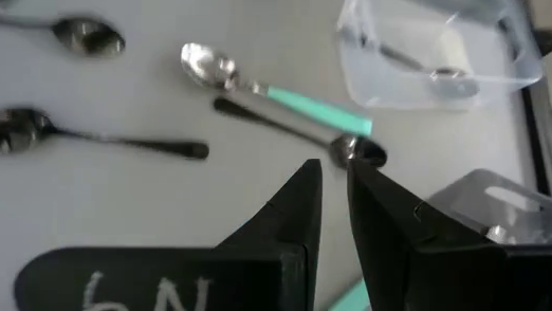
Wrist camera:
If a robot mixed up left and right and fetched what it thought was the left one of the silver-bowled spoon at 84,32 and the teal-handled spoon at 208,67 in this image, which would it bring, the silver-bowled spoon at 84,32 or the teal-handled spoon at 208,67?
the teal-handled spoon
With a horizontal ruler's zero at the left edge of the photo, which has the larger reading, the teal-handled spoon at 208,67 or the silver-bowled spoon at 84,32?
the teal-handled spoon
